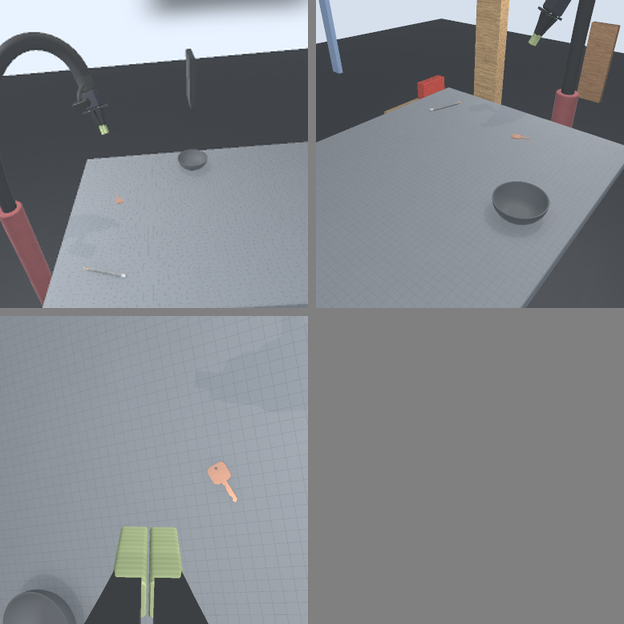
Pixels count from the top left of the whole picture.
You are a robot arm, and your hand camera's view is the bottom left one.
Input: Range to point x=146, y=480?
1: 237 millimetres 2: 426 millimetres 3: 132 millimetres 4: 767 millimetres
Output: 2
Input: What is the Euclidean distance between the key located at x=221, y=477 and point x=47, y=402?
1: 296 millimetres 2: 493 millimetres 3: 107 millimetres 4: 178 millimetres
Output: 1
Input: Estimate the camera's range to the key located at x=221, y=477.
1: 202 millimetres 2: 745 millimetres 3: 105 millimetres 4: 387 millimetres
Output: 4
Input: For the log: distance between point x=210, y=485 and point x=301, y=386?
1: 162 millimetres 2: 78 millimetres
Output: 1
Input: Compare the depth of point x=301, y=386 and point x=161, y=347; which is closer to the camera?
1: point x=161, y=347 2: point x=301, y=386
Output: 2
